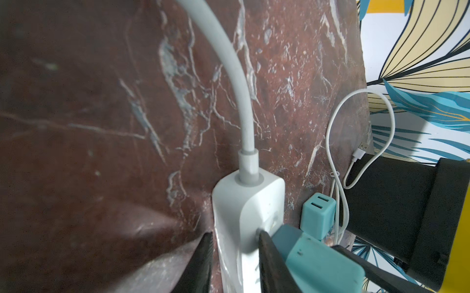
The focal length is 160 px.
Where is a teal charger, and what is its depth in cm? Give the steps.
Pixel: (319, 208)
Opposite edges: (301, 213), (334, 218)
Size in pixels = sqrt((334 - 301)^2 + (218 - 213)^2) = 33 px
Physical size: about 3.9 cm
Depth = focal length * physical size / size in pixels = 160 * 3.9 / 33 = 18.9 cm
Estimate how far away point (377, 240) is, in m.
0.26
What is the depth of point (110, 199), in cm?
6.4
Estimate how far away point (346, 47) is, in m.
0.18
